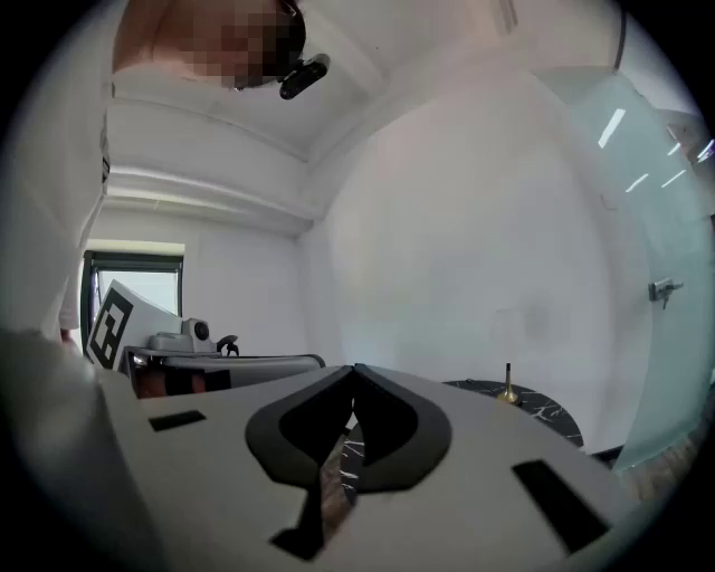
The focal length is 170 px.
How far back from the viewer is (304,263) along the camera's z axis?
1.66 meters

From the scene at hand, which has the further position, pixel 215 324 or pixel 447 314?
pixel 215 324

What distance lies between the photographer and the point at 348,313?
4.188 ft

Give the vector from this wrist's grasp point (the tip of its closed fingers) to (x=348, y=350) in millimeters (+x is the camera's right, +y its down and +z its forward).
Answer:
(-76, 472, 1189)

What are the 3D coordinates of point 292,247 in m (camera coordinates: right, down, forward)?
(-0.704, -0.394, 1.704)

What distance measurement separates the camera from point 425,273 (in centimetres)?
89.9

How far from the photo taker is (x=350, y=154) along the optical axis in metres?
1.29

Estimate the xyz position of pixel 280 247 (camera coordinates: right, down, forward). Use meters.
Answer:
(-0.788, -0.378, 1.611)

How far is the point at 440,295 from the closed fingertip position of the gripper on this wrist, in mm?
861

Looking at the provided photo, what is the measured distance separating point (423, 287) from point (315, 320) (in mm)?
1050

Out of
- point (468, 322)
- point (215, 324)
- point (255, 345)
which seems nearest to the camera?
point (468, 322)

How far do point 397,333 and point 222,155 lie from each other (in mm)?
2279

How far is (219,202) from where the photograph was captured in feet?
3.07

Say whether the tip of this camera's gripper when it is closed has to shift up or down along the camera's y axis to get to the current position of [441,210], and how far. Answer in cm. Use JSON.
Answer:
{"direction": "up", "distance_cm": 45.7}

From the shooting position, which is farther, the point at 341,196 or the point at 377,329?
the point at 341,196

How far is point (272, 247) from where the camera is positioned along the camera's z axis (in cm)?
153.3

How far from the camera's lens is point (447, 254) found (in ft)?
2.69

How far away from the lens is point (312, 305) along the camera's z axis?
157.0 cm

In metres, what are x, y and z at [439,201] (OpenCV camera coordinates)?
(0.449, -0.459, 0.829)

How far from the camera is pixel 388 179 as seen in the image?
3.387 ft

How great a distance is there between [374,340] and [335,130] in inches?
84.90

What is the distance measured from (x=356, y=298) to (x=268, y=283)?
2.811ft

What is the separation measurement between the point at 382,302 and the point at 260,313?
105.8 cm

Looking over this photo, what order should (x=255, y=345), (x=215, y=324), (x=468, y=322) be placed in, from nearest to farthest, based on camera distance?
(x=468, y=322) → (x=215, y=324) → (x=255, y=345)

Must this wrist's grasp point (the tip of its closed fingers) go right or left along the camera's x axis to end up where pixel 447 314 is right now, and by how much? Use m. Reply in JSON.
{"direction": "right", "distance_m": 0.474}

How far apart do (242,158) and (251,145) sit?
0.25 metres
